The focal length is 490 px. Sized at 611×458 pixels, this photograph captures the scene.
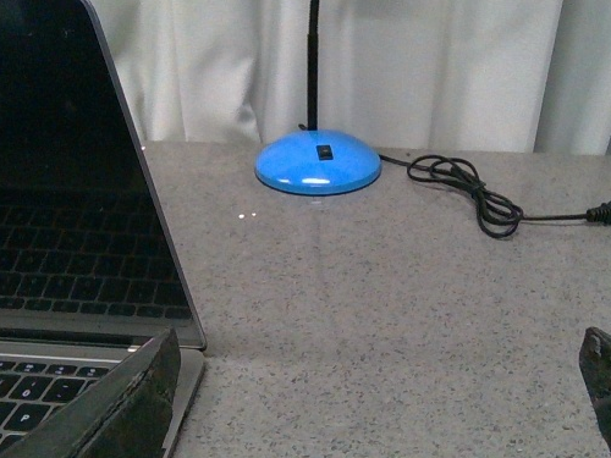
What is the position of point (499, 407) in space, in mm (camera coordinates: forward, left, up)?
(273, -112, -103)

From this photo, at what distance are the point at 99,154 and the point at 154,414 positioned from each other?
0.15 m

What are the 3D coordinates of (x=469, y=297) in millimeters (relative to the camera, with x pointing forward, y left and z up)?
(359, -123, -51)

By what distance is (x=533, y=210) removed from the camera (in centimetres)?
47.0

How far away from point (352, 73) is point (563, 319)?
36.7cm

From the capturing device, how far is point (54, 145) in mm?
205

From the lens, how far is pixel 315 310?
1.153 feet

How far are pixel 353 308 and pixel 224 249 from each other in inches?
5.24

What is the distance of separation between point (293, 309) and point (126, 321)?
0.373 feet

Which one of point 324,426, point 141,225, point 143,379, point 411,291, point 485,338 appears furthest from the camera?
point 411,291

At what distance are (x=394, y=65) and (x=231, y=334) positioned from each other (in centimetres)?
38.5

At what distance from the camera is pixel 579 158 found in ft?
1.90

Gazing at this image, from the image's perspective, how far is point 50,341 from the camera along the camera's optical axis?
12.76 inches

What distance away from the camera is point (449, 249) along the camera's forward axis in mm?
414

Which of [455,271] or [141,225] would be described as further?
[455,271]

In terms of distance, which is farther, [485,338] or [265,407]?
[485,338]

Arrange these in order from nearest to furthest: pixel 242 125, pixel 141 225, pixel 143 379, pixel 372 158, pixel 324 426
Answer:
pixel 143 379
pixel 141 225
pixel 324 426
pixel 372 158
pixel 242 125

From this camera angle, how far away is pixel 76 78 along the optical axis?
182 millimetres

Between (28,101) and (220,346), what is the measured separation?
0.622ft

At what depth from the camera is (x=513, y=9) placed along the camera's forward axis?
1.718 ft

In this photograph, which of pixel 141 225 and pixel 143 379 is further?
pixel 141 225

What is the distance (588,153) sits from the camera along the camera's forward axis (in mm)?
594

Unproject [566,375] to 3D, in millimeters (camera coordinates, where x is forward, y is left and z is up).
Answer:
(292, -162, -91)
